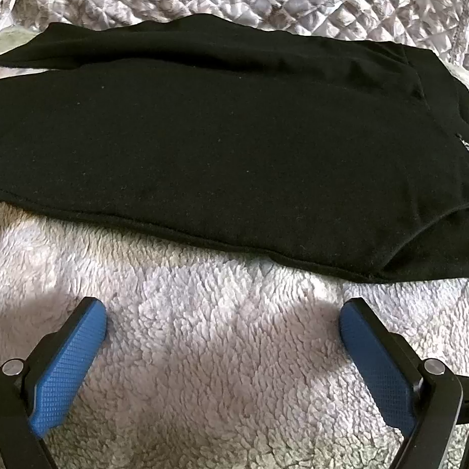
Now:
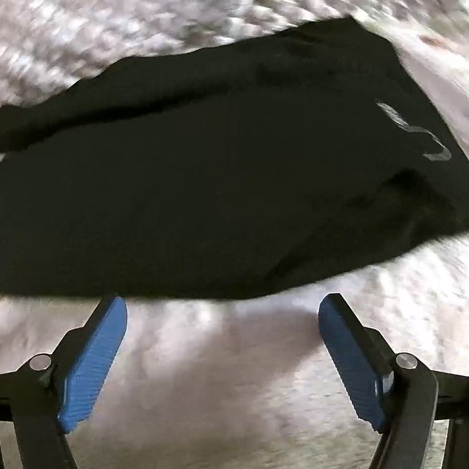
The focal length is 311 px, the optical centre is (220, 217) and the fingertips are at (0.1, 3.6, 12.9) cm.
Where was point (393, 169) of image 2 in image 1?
out of view
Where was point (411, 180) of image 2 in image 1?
out of view
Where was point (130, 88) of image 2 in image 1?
[212, 39]
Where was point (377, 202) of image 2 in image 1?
[465, 223]
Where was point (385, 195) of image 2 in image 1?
out of view
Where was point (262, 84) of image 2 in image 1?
[352, 81]
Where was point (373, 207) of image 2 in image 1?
[464, 225]
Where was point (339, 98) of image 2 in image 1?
[425, 119]
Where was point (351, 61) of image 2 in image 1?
[432, 90]
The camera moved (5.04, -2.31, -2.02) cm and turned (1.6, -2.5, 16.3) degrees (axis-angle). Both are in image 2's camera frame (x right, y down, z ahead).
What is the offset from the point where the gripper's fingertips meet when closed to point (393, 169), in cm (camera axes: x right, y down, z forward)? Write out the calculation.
In image 1: out of view, so can't triangulate
Depth by eye: about 14.6 cm
Right of the camera: about 9.2 cm
Down from the camera: about -2.5 cm
Offset = (right, down, depth) - fingertips = (9.2, -2.5, 14.6) - (0.1, 3.6, 12.9) = (9.1, -6.1, 1.7) cm
Between the fingers? no
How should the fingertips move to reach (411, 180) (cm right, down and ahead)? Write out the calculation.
In image 1: out of view, so can't triangulate
Depth by eye: about 13.6 cm
Right of the camera: about 9.7 cm
Down from the camera: about -1.9 cm
Offset = (right, down, depth) - fingertips = (9.7, -1.9, 13.6) - (0.1, 3.6, 12.9) = (9.6, -5.5, 0.7) cm
Between the fingers? no
